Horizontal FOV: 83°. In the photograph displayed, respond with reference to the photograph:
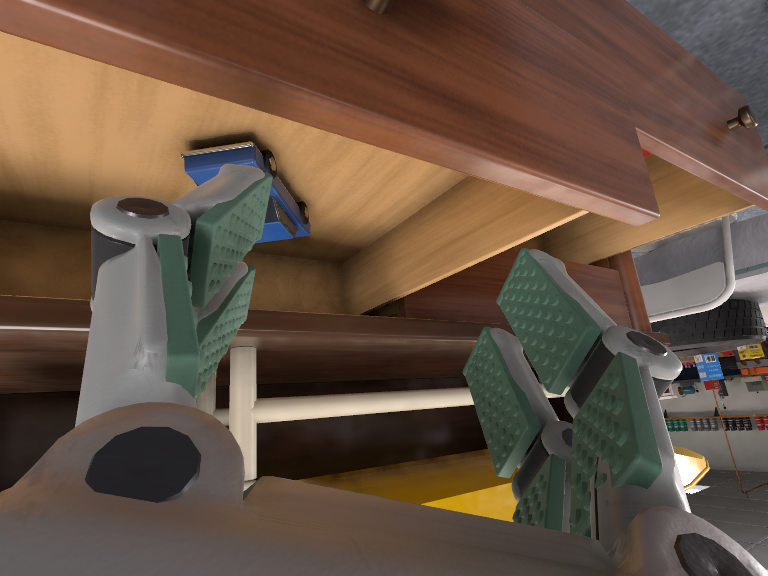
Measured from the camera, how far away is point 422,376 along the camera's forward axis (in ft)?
3.188

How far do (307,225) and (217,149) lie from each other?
0.133m

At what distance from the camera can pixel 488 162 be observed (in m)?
0.193

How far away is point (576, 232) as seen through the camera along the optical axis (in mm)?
865

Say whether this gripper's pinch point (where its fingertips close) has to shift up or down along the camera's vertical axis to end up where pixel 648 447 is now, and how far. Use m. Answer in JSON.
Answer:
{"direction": "down", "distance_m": 0.018}

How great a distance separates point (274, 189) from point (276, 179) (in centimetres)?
1.0

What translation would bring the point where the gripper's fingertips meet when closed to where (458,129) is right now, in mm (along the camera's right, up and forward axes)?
(33, 71, 53)

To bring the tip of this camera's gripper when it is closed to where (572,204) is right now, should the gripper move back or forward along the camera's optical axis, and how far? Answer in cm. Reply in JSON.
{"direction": "forward", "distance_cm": 11.3}

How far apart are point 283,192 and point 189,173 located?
75 millimetres

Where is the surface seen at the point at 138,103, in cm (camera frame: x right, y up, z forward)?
(-15.6, 11.7, 27.4)

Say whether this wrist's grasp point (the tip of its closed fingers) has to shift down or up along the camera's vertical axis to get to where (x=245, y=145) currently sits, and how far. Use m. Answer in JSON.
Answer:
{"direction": "up", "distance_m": 0.104}

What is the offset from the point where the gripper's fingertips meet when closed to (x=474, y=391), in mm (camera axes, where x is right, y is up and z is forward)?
(31, -30, 14)

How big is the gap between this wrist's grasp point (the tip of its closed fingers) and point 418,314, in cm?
39.1

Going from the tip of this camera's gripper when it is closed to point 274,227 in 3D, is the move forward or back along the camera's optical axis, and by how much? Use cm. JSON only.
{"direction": "forward", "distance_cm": 23.7}

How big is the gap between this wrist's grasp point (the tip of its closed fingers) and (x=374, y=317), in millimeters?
317

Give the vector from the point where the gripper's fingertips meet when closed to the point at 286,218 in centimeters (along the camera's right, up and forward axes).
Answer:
(-8.3, 6.4, 24.5)

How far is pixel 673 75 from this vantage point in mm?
496

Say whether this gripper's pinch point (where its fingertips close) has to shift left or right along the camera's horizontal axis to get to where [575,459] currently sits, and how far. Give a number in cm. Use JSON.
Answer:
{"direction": "right", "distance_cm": 3.8}

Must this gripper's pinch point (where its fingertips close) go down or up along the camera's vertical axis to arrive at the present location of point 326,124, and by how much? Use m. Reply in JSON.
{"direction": "up", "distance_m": 0.064}

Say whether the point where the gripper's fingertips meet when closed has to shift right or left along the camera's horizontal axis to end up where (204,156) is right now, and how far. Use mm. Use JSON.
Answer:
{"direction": "left", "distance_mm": 127}
